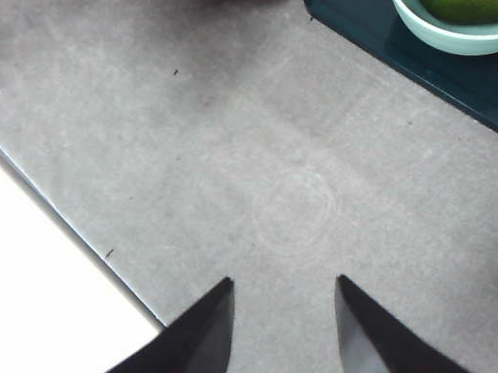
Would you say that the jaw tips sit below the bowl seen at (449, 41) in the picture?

Yes.

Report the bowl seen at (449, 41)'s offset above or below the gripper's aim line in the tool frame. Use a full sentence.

The up/down offset of the bowl seen at (449, 41) from the tool axis, in the gripper's frame, is 5.8 cm up.

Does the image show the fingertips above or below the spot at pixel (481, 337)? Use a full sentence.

The fingertips appear above the spot at pixel (481, 337) in the image.

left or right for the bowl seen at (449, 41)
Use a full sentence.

The bowl seen at (449, 41) lies to the gripper's right.

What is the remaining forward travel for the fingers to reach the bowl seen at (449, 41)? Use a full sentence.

The forward offset of the bowl seen at (449, 41) from the gripper's fingertips along the gripper's pointing direction is 18.1 cm.

